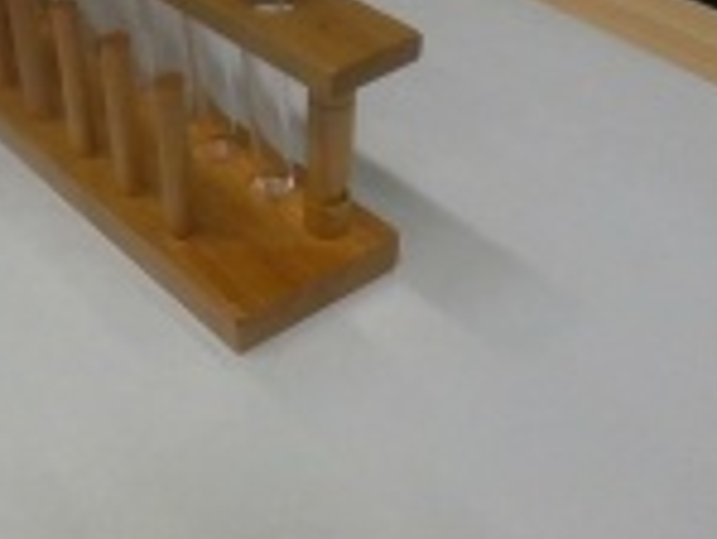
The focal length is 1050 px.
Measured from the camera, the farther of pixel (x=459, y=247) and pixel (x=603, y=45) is pixel (x=603, y=45).
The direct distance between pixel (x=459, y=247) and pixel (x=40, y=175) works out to 154 millimeters.
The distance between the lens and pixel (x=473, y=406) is 309 millimeters.
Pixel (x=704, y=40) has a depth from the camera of 532 millimeters.
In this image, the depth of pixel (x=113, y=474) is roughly 278 millimeters.
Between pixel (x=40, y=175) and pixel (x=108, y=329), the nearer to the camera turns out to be pixel (x=108, y=329).
